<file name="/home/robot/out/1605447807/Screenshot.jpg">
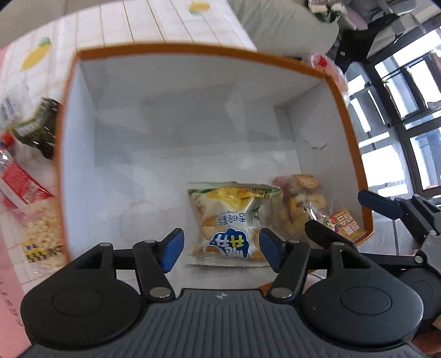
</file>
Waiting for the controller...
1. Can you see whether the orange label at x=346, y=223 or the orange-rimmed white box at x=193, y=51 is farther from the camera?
orange label
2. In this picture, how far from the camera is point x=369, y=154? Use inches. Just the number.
57.6
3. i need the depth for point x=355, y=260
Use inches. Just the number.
2.9
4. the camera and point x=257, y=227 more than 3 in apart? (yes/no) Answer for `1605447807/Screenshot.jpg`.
yes
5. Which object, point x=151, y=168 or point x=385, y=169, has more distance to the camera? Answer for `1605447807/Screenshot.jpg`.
point x=385, y=169
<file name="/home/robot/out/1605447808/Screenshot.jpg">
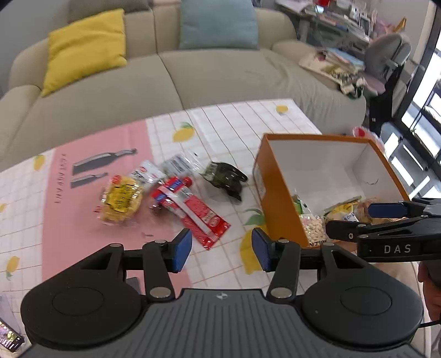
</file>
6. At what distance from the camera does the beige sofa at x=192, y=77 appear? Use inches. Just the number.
27.6
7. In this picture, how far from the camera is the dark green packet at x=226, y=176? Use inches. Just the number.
15.6
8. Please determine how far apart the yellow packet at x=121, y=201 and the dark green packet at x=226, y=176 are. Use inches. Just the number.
8.0
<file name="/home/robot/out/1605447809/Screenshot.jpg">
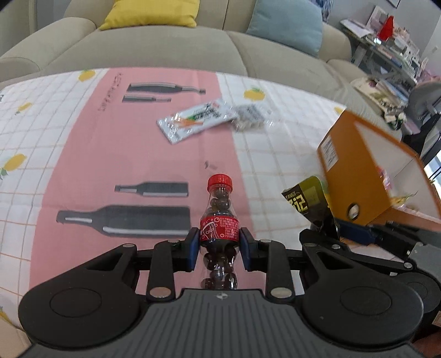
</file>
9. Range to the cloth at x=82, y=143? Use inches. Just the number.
10.7
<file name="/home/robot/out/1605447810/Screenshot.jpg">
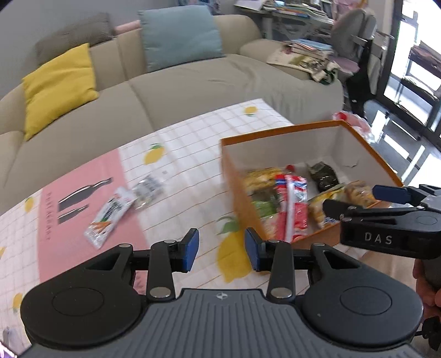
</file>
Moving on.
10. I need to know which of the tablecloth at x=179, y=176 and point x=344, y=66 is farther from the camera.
point x=344, y=66
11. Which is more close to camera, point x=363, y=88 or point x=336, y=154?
point x=336, y=154
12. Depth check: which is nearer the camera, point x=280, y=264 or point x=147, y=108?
point x=280, y=264
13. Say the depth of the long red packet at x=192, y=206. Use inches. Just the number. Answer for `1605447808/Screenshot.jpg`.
13.9
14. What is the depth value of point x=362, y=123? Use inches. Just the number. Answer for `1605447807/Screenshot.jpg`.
57.8
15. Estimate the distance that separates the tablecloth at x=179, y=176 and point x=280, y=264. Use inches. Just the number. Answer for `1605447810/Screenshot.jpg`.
15.6
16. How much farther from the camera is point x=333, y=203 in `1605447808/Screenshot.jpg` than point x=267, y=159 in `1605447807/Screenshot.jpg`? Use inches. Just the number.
5.0
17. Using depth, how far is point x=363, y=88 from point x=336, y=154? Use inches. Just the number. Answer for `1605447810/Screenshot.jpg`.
37.5
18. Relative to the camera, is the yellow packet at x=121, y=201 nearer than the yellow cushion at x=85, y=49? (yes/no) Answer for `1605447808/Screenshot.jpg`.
yes
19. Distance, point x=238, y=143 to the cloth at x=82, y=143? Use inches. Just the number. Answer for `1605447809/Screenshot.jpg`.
10.4
